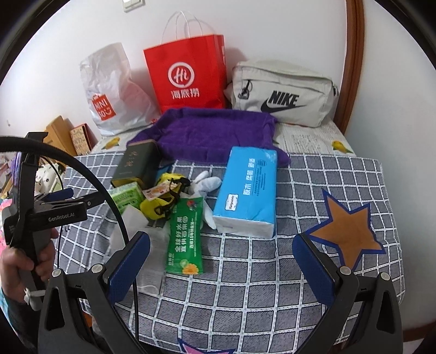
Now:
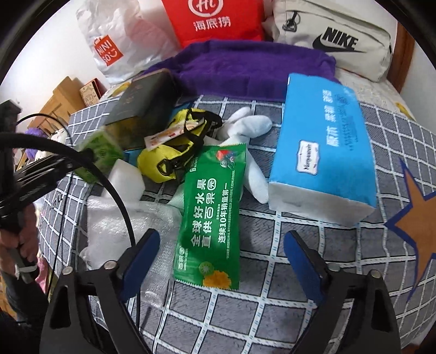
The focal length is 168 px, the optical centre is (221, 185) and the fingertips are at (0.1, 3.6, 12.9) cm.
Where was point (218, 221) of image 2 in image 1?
[189, 237]
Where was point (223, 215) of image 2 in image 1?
[191, 234]
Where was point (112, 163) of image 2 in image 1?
[124, 206]
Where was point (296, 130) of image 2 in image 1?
[228, 188]
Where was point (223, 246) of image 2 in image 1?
[192, 250]
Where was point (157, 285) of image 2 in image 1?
[154, 280]
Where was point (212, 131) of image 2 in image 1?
[184, 188]
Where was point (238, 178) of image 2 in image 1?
[199, 215]
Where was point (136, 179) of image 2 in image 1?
[140, 217]
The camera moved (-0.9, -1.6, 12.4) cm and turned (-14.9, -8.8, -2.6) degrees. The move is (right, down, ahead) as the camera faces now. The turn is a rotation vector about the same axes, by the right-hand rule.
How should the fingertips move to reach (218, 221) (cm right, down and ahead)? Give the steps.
In image 1: (189, 237)
Lens distortion: too large to triangulate
Depth by eye ≈ 12.9 cm
Right of the camera = (x - centre x) · depth / focal length = (218 - 221) · 12.9 / 168 = -0.2 cm
Down from the camera = (y - centre y) · depth / focal length = (221 - 185) · 12.9 / 168 = 2.8 cm
From the fingertips = (right, down, depth) - fingertips = (-0.2, 2.8, 12.9) - (0.1, 3.6, 12.9) = (-0.3, -0.8, 0.0) cm
Would closing now pinch that exact spot? yes
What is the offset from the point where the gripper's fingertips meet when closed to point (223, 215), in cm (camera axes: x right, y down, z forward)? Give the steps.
In image 1: (191, 234)
Lens distortion: too large to triangulate
Depth by eye ≈ 12.9 cm
Right of the camera = (x - centre x) · depth / focal length = (223 - 221) · 12.9 / 168 = 0.2 cm
Down from the camera = (y - centre y) · depth / focal length = (215 - 185) · 12.9 / 168 = 2.3 cm
From the fingertips = (right, down, depth) - fingertips = (0.2, 2.3, 12.9) - (0.1, 3.6, 12.9) = (0.1, -1.3, 0.0) cm
Would closing now pinch that exact spot? maybe
